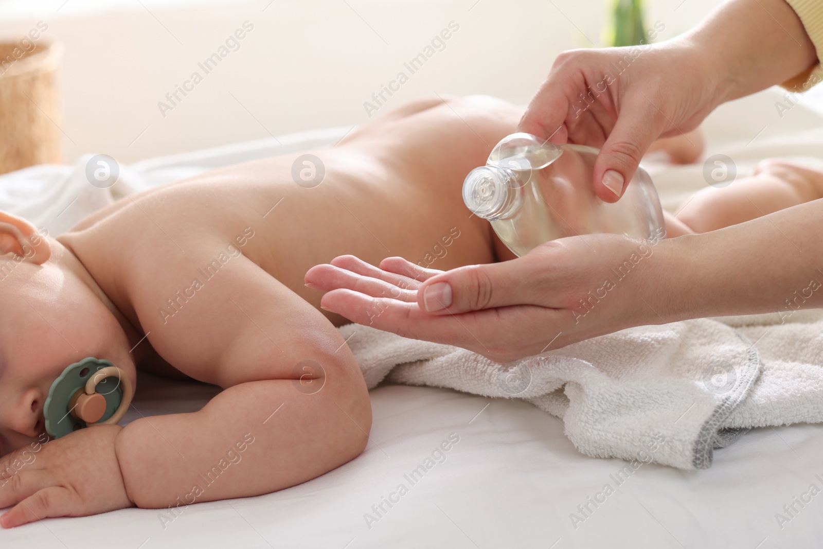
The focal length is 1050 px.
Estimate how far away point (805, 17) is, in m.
0.60
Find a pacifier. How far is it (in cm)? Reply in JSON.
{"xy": [86, 396], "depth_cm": 50.4}
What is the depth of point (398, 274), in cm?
52.0
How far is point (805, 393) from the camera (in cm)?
50.2
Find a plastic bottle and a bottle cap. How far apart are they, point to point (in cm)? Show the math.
Plastic bottle: pixel (555, 196), depth ≈ 52.4 cm
Bottle cap: pixel (489, 191), depth ≈ 47.7 cm
Difference in the image plane ≈ 3.6 cm
Depth difference = 52.4 - 47.7 = 4.7 cm
Distance = sqrt(difference in the image plane^2 + depth difference^2) = sqrt(3.6^2 + 4.7^2) = 5.9 cm
